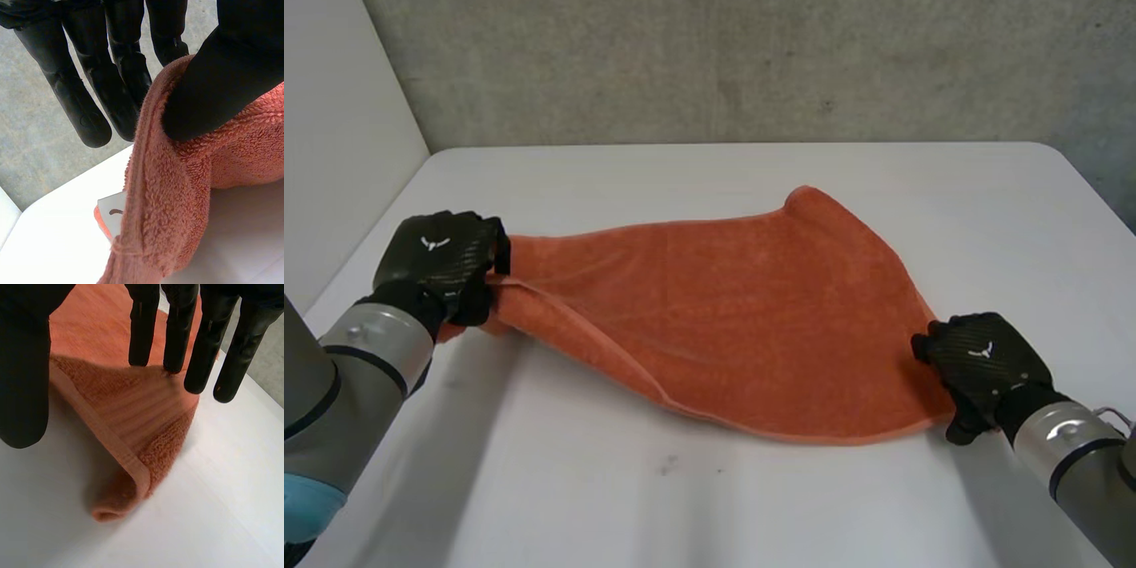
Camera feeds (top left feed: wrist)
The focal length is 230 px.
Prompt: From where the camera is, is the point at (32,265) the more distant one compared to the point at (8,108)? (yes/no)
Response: no

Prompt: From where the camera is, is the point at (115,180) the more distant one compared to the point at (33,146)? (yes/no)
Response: no

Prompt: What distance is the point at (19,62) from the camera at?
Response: approx. 599 millimetres

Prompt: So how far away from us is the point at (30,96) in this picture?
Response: approx. 620 millimetres

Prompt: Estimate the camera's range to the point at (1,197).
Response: approx. 612 millimetres

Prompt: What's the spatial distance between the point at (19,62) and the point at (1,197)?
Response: approx. 345 millimetres

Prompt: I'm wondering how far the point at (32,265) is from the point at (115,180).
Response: approx. 225 millimetres

